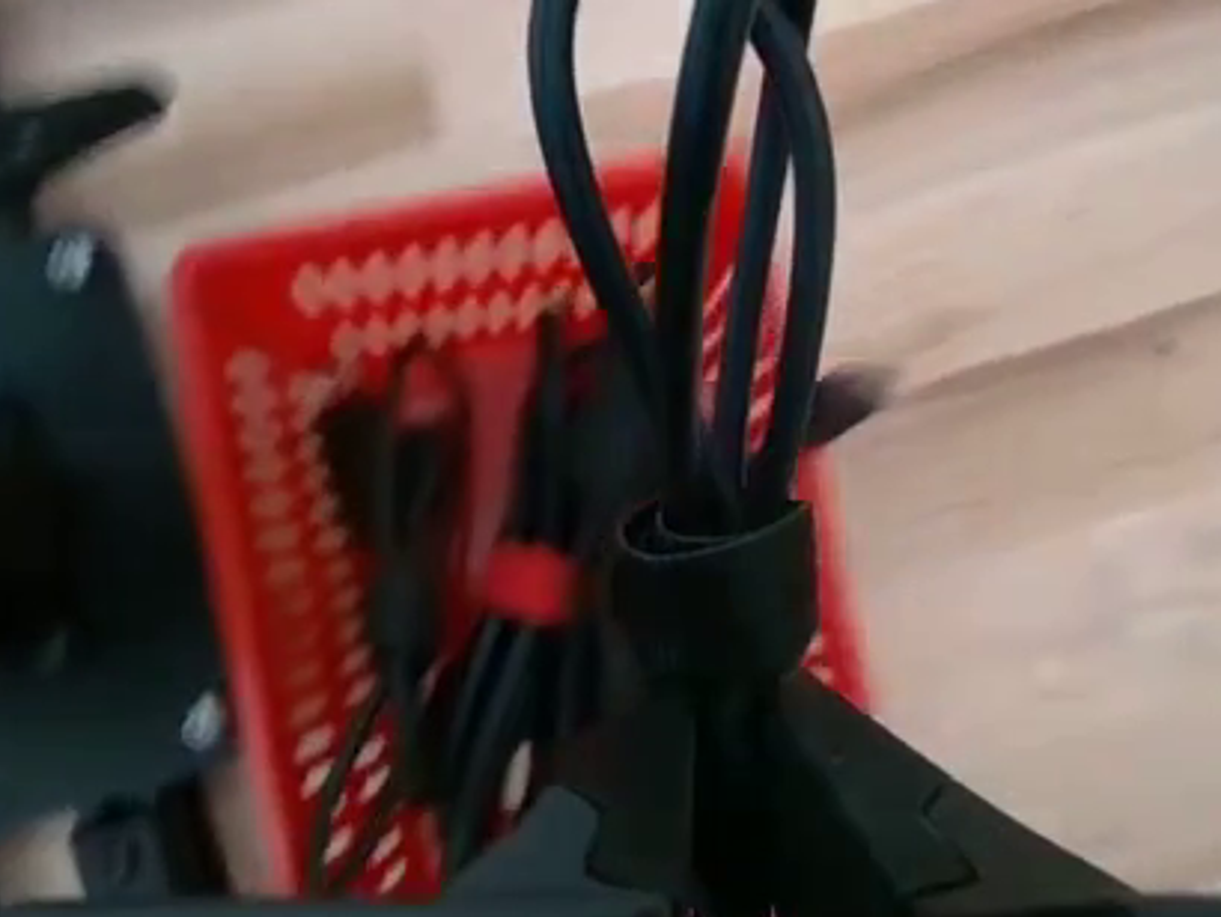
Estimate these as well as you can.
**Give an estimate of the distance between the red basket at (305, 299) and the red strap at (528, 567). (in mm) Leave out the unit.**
70

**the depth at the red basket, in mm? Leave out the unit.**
193

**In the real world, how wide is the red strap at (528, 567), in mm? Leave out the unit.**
19

